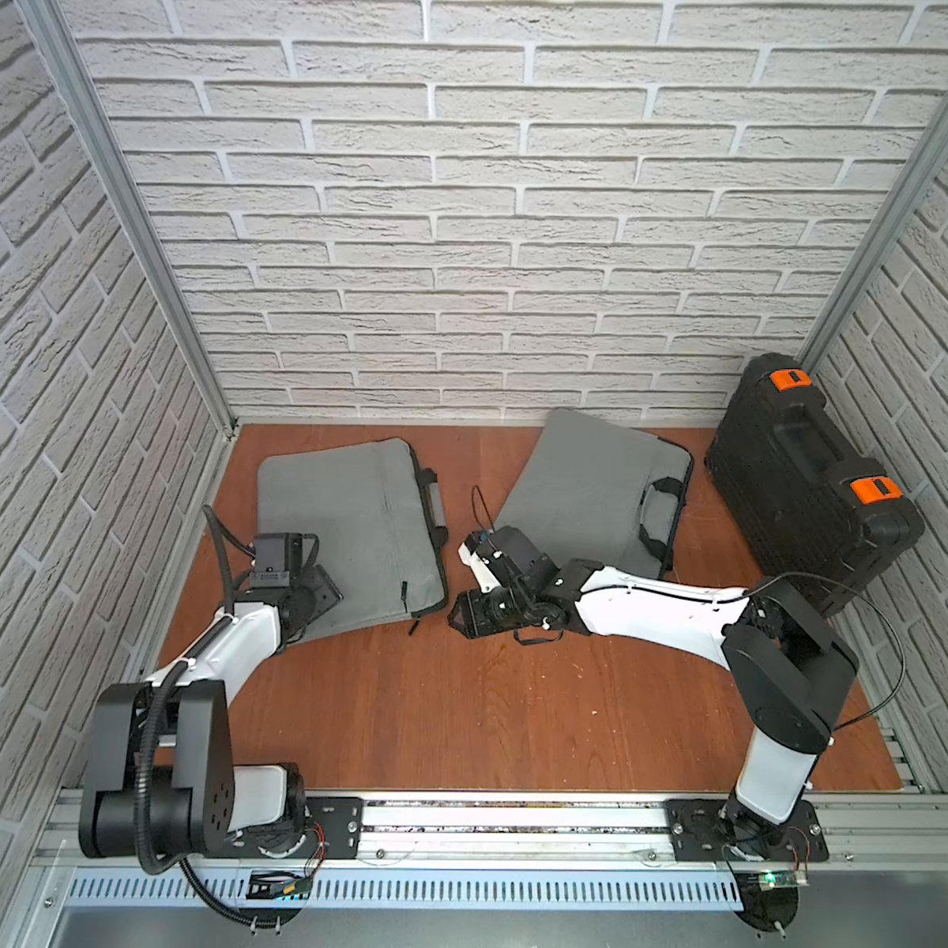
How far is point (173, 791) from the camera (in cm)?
43.8
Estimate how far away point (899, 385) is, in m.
0.906
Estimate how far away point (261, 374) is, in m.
1.177
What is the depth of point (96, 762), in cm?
42.6
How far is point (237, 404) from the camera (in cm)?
124.1
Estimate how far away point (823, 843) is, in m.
0.748
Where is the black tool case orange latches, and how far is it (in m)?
(810, 509), 0.855 m
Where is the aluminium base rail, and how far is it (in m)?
(554, 833), 0.767 m
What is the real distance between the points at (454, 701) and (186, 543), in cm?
61.0
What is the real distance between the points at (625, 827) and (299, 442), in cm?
90.1
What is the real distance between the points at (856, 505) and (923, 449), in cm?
19.6
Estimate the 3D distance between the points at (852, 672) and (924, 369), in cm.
59.2
